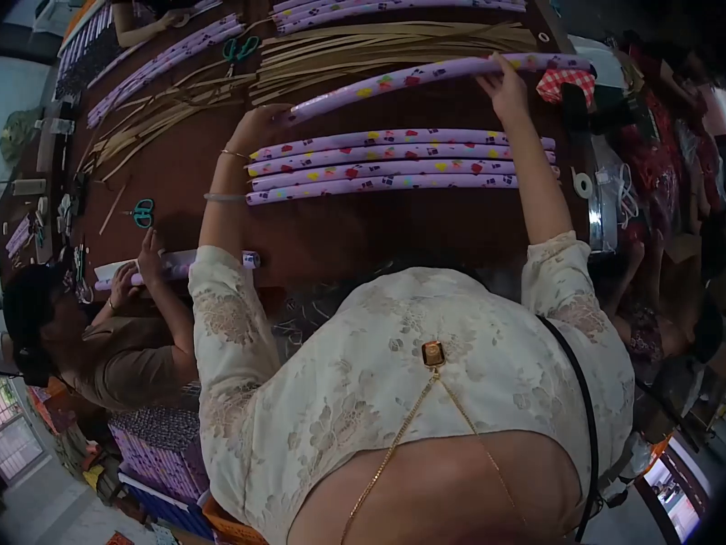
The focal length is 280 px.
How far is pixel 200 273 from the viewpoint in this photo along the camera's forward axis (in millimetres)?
316

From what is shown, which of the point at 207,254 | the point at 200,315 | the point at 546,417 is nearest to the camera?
the point at 546,417

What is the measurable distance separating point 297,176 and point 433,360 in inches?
18.42

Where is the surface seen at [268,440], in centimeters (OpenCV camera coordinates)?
(-7.0, 12.9, 17.6)

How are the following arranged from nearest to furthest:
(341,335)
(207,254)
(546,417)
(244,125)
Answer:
(546,417) → (341,335) → (207,254) → (244,125)

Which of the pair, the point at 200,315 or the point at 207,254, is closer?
the point at 200,315

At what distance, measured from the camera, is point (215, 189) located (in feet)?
1.18

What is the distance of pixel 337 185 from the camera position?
544mm

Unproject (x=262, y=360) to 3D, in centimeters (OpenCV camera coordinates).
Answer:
(-11.3, 10.0, 29.0)

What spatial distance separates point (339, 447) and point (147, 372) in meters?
0.54

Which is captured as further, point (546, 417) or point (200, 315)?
point (200, 315)

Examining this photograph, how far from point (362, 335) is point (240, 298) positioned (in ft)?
0.56

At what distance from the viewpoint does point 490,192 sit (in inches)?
24.20

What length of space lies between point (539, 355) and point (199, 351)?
0.33 metres

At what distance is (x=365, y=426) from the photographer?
0.17 metres

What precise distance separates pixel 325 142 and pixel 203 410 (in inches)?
20.51

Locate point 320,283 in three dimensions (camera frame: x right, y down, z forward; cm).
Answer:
(-9.3, 2.3, 60.2)

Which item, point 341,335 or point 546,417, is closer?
point 546,417

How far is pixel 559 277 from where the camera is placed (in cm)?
27.3

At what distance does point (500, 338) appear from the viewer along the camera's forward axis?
20.5 centimetres

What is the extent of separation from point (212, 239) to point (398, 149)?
15.48 inches

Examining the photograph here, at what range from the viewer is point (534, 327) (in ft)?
0.66

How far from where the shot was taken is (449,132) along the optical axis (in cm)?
51.3
